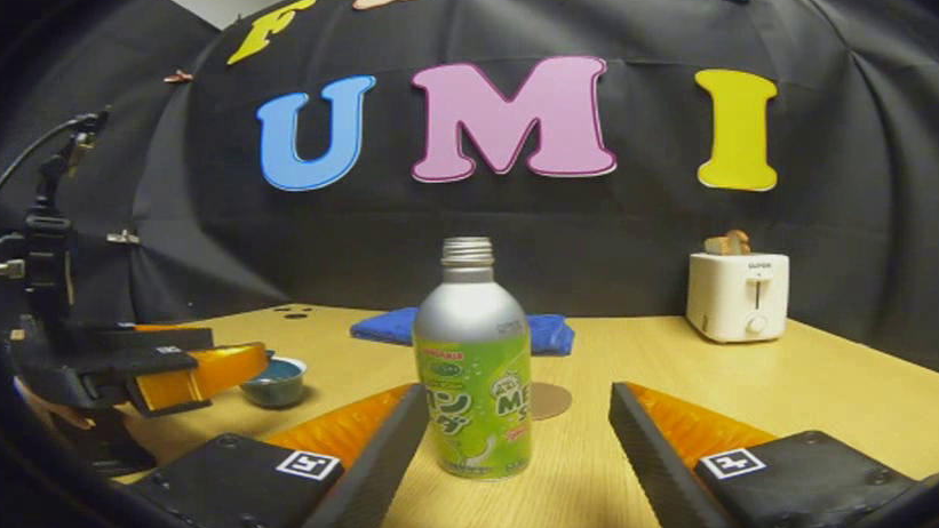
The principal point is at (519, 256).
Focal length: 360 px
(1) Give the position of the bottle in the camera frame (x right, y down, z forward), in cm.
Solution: (-2.6, 4.5, 18.0)
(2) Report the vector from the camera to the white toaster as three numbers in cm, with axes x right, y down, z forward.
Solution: (30.9, 3.9, 44.5)
